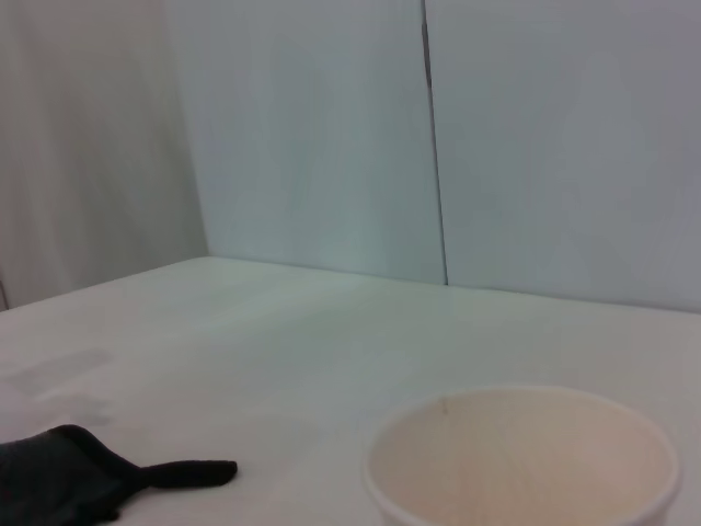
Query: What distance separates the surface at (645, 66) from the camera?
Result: It's 436 millimeters away.
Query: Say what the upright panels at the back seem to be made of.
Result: They seem to be made of smooth white board.
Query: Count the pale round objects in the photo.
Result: There is one pale round object.
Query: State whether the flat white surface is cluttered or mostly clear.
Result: Mostly clear
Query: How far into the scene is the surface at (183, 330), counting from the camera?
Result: Its depth is about 582 millimeters.
